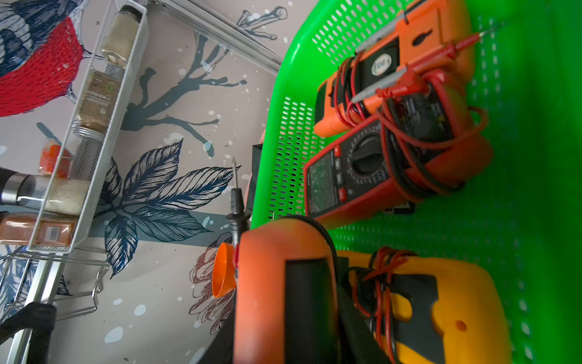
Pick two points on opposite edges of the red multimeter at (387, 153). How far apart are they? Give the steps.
Physical span: about 8.2 cm
Opposite edges: (360, 123), (427, 197)
Span in pixels = sqrt((427 - 360)^2 + (197 - 123)^2) = 100 px
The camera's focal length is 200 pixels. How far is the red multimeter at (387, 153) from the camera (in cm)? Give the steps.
Depth = focal length * physical span / span in pixels = 200 * 8.2 / 100 = 16.4 cm
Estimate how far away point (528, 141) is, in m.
0.13
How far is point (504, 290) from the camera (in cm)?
13.1
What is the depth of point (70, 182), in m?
0.35
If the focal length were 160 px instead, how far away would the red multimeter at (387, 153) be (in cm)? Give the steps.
Depth = focal length * physical span / span in pixels = 160 * 8.2 / 100 = 13.1 cm
